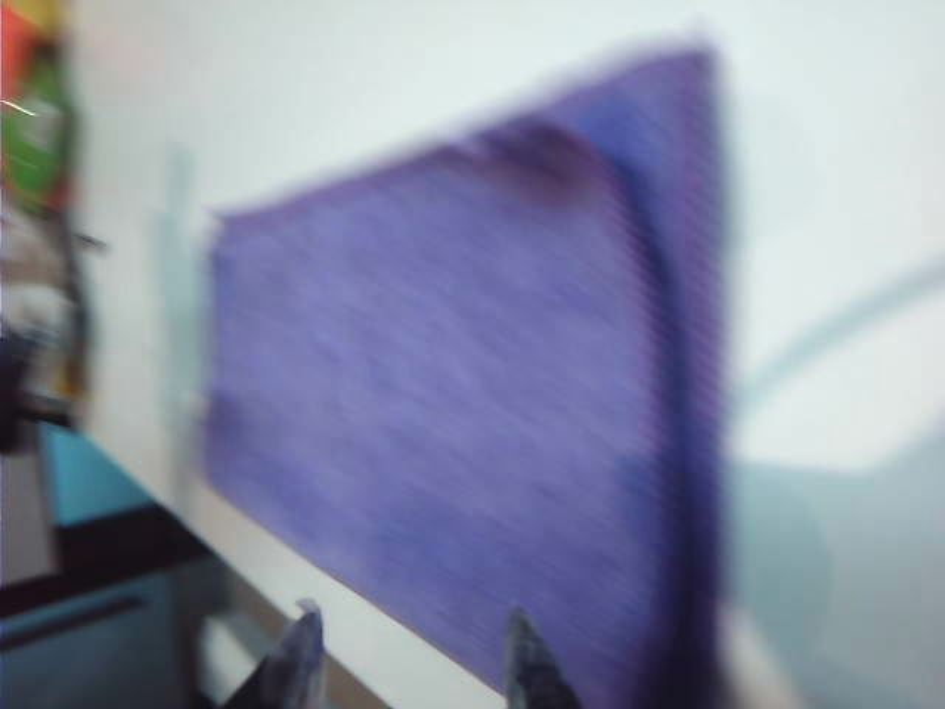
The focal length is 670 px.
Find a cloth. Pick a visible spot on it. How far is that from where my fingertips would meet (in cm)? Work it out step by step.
Where the fingertips would meet: at (418, 614), depth: about 9.6 cm
Cloth: at (473, 371), depth: about 18.5 cm
Forward = object depth - fingertip depth = 18.5 - 9.6 = 8.9 cm
Right of the fingertips: about 0.7 cm
Down from the fingertips: about -3.2 cm
Distance = sqrt(forward^2 + right^2 + down^2) = sqrt(8.9^2 + 0.7^2 + (-3.2)^2) = 9.5 cm
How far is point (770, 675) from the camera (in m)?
0.124
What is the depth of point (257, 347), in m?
0.308
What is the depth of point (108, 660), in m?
2.987
